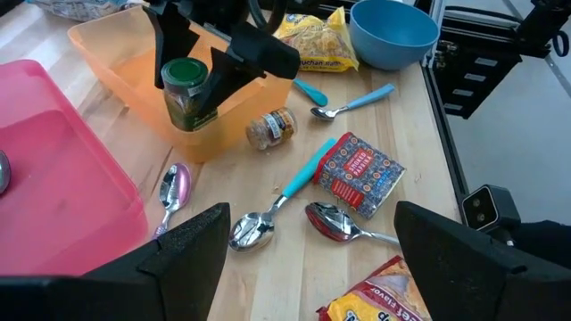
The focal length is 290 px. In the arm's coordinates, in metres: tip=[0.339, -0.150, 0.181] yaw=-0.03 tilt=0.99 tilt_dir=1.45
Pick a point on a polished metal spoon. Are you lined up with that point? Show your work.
Polished metal spoon: pixel (330, 218)
Spot straight below the gripper: (271, 308)
Offset right in the image ≈ 0.058 m
Offset up in the image ≈ 0.082 m
Image right, in the arm's axes = (cos(yaw), sin(yaw)) = (cos(-0.03), sin(-0.03)) = (1.000, -0.030)
Image up, in the arm's axes = (-sin(yaw), cos(yaw)) = (0.030, 1.000)
Move = offset right × image right + offset up × image up = 0.058 × (1.000, -0.030) + 0.082 × (0.030, 1.000) = (0.060, 0.080) m
New position = tip + move = (0.339, -0.150) + (0.060, 0.080) = (0.399, -0.070) m
Distance to move = √(0.060² + 0.080²) = 0.100 m
Lined up (within 0.02 m)? 0.100 ≥ 0.02, so no
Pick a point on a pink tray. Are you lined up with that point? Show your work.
Pink tray: pixel (74, 218)
Spot straight below the gripper: (271, 308)
Offset right in the image ≈ -0.204 m
Offset up in the image ≈ 0.079 m
Image right, in the arm's axes = (cos(yaw), sin(yaw)) = (cos(-0.03), sin(-0.03)) = (1.000, -0.030)
Image up, in the arm's axes = (-sin(yaw), cos(yaw)) = (0.030, 1.000)
Move = offset right × image right + offset up × image up = -0.204 × (1.000, -0.030) + 0.079 × (0.030, 1.000) = (-0.202, 0.085) m
New position = tip + move = (0.339, -0.150) + (-0.202, 0.085) = (0.137, -0.065) m
Distance to move = √((-0.202)² + 0.085²) = 0.219 m
Lined up (within 0.02 m)? 0.219 ≥ 0.02, so no
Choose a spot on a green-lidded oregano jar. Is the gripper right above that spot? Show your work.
Green-lidded oregano jar: pixel (185, 70)
Spot straight below the gripper: (271, 308)
Offset right in the image ≈ -0.100 m
Offset up in the image ≈ 0.191 m
Image right, in the arm's axes = (cos(yaw), sin(yaw)) = (cos(-0.03), sin(-0.03)) = (1.000, -0.030)
Image up, in the arm's axes = (-sin(yaw), cos(yaw)) = (0.030, 1.000)
Move = offset right × image right + offset up × image up = -0.100 × (1.000, -0.030) + 0.191 × (0.030, 1.000) = (-0.094, 0.194) m
New position = tip + move = (0.339, -0.150) + (-0.094, 0.194) = (0.245, 0.044) m
Distance to move = √((-0.094)² + 0.194²) = 0.216 m
Lined up (within 0.02 m)? 0.216 ≥ 0.02, so no
